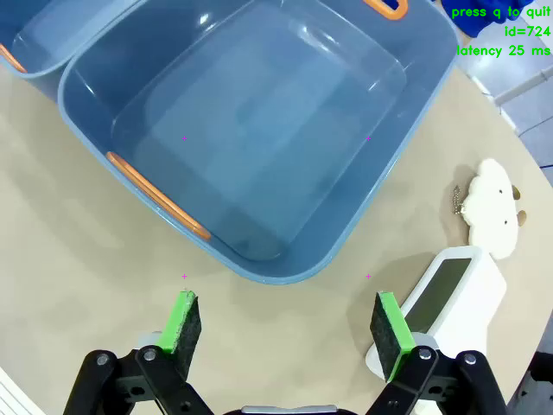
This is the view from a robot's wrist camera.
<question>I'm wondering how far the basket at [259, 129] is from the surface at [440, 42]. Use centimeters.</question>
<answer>18.7cm</answer>
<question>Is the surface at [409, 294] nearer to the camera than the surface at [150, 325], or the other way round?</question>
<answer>the surface at [150, 325]</answer>
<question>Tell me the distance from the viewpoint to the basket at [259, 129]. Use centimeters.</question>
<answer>26.0cm</answer>
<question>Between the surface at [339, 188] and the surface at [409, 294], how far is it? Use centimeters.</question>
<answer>12.6cm</answer>
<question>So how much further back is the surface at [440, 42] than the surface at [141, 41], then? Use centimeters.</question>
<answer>3.5cm</answer>
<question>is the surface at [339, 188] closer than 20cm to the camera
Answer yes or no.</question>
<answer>no</answer>
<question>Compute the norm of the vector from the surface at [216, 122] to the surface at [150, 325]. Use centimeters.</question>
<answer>17.7cm</answer>
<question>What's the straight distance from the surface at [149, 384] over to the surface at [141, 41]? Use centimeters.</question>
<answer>22.3cm</answer>
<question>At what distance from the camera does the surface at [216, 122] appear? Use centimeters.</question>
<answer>25.4cm</answer>
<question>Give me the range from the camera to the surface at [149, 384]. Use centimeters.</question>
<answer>7.9cm</answer>
